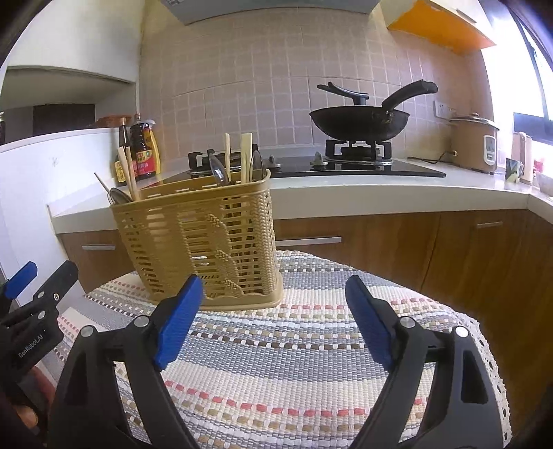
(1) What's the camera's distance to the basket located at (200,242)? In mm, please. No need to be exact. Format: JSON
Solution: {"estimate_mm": 200}
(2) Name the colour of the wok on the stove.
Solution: Black
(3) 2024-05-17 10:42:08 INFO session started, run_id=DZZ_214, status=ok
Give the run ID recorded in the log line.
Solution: The run ID is DZZ_214.
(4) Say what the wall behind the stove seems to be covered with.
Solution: Glossy tiles
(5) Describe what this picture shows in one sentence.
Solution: A kitchen seen past black gripper parts with blue tips, with a tan basket of utensils on a patterned cloth and a black wok on a stove behind it.
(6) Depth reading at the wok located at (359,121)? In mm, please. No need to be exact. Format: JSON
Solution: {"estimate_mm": 463}
